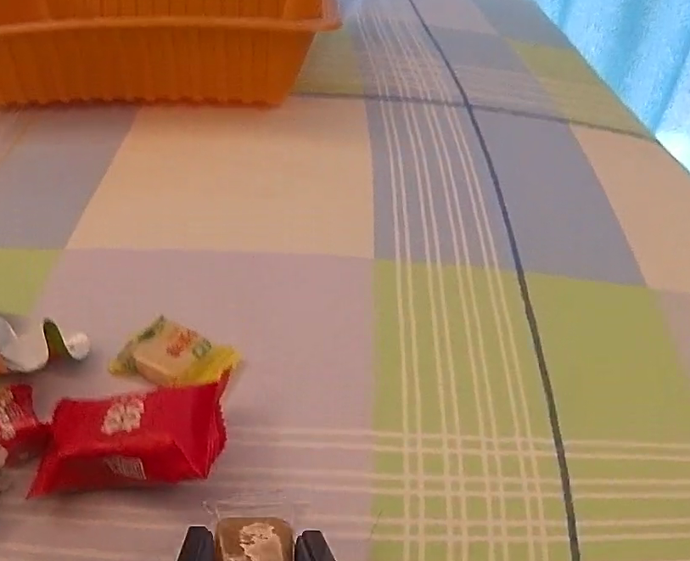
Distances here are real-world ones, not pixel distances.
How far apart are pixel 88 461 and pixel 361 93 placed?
0.325 m

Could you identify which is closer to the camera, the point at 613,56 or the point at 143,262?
the point at 143,262

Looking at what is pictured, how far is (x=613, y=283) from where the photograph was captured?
0.309m

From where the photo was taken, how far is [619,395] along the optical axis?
0.253 metres

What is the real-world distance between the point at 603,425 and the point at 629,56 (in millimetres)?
719

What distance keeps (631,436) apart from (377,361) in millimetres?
111

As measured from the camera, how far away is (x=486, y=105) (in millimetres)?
439

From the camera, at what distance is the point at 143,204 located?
31.3 cm

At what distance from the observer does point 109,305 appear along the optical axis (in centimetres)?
25.8

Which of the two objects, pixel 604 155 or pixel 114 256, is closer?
pixel 114 256

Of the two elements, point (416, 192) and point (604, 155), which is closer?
point (416, 192)

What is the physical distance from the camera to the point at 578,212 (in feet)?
1.155

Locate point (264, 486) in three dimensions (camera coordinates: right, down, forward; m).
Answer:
(-0.026, 0.068, 0.203)

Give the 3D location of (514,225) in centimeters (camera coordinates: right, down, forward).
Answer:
(9.1, -3.1, 33.3)

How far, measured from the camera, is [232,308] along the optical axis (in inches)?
10.40

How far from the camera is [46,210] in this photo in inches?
12.00

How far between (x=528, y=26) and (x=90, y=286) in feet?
1.753
